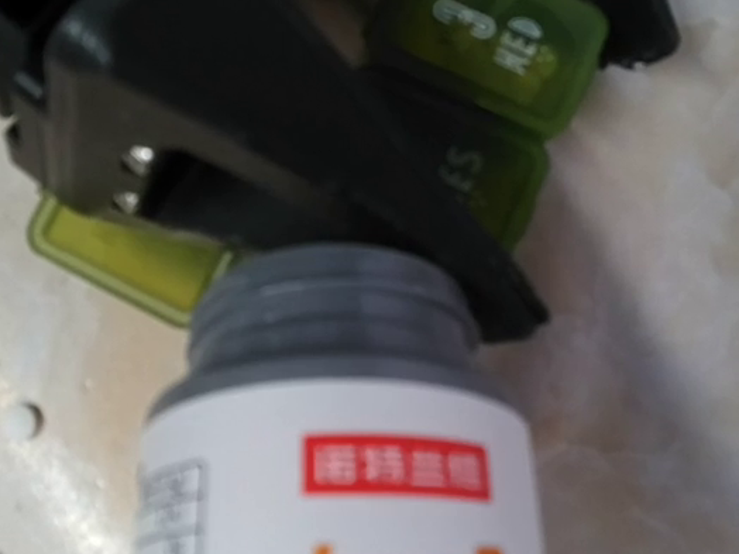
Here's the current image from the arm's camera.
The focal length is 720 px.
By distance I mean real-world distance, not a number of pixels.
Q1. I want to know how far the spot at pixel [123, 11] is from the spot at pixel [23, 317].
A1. about 0.106 meters

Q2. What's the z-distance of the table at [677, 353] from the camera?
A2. about 0.143 meters

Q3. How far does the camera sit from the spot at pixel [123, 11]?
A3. about 0.064 meters

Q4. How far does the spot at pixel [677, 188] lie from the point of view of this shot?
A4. about 0.147 meters

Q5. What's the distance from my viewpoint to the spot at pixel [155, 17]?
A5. about 0.066 meters

